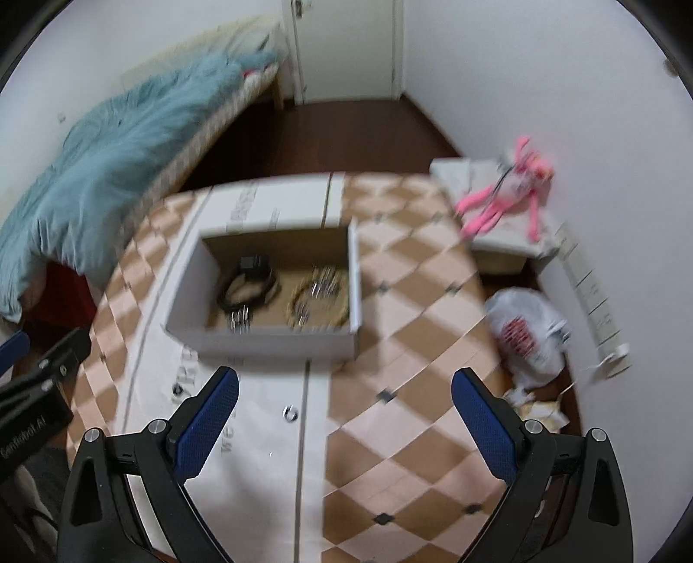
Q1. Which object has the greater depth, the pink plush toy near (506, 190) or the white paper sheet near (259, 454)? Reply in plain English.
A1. The pink plush toy is more distant.

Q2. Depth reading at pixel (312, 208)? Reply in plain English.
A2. It's roughly 38.3 cm from the lens.

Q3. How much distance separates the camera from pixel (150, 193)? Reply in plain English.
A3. 49.0 cm from the camera.

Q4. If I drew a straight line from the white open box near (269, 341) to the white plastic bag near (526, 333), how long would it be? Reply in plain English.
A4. It's about 58.4 cm.

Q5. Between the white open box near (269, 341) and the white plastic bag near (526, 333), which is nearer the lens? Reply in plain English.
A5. The white open box is nearer the lens.

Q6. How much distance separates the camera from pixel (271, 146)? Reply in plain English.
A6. 143.1 cm.

